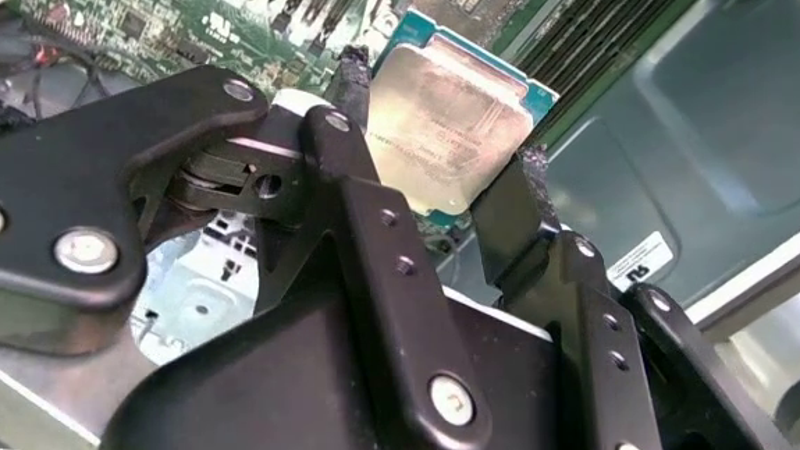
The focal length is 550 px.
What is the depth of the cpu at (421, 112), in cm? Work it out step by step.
Physical size ≈ 4.3 cm
Endpoints: (370, 82), (506, 163)
Size in pixels = sqrt((506 - 370)^2 + (163 - 82)^2) = 158 px
Distance from the camera = focal length * physical size / size in pixels = 550 * 4.3 / 158 = 15.0 cm
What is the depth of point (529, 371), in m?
0.083
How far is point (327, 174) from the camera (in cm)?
9.4
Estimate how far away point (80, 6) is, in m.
0.280
